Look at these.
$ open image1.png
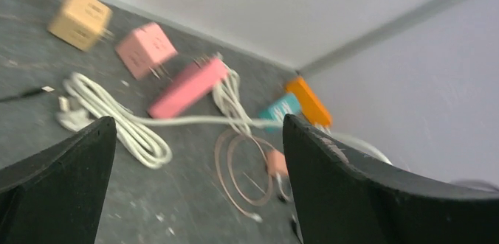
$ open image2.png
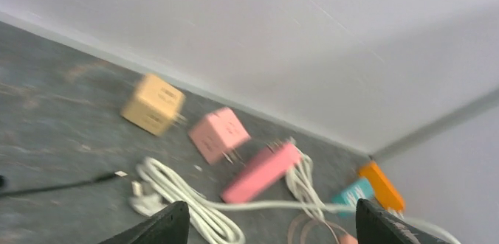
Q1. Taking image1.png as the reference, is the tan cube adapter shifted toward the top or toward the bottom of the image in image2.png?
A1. toward the bottom

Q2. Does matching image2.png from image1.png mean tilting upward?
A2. yes

